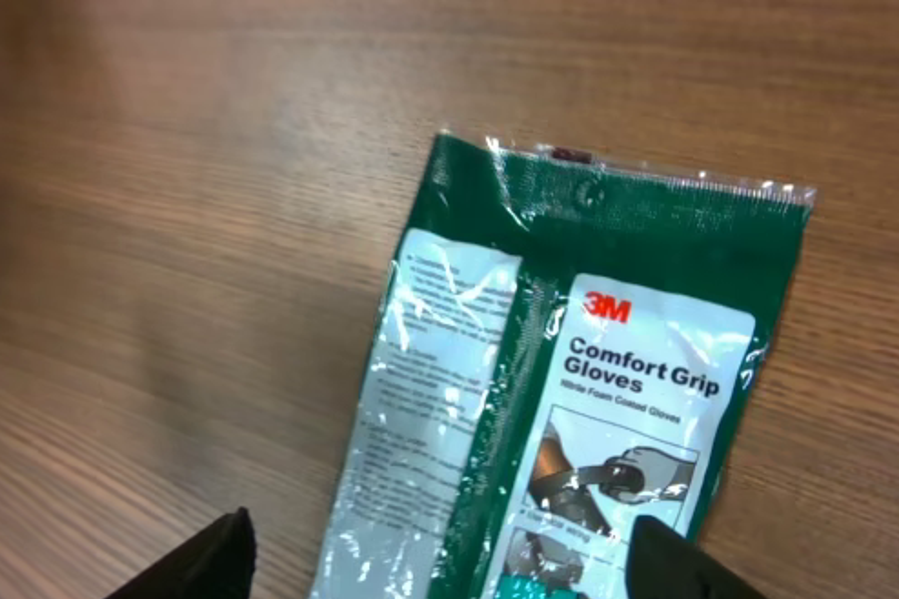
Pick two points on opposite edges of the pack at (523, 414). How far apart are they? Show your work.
True size ≈ 13.8 cm
Endpoints: (365, 375), (724, 464)
Apparent size = √((724 − 365)² + (464 − 375)²) = 370 px
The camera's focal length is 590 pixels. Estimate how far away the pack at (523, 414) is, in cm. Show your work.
Depth = focal length × true size / apparent size = 590 × 13.8 / 370 = 22.0 cm
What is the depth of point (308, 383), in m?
0.266
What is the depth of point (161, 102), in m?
0.303
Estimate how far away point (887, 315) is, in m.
0.184
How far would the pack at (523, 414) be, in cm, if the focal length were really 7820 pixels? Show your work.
Depth = focal length × true size / apparent size = 7820 × 13.8 / 370 = 291.7 cm
